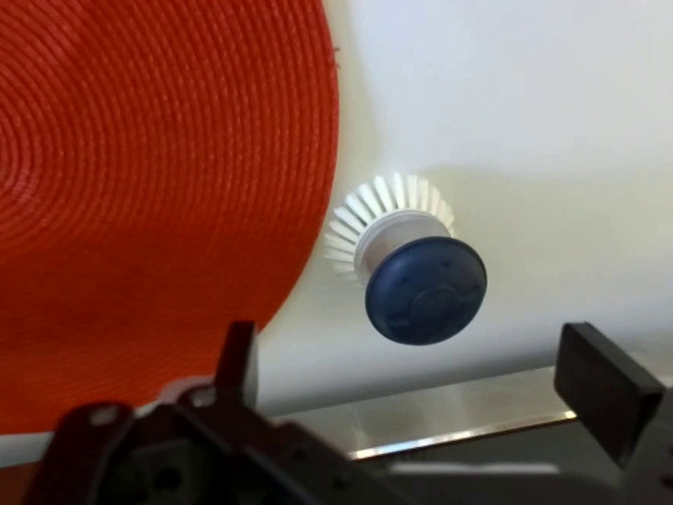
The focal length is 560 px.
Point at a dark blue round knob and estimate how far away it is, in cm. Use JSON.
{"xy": [428, 283], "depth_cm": 25.0}
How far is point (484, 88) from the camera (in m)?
0.287
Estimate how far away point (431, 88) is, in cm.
28.3
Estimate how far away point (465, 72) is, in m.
0.281
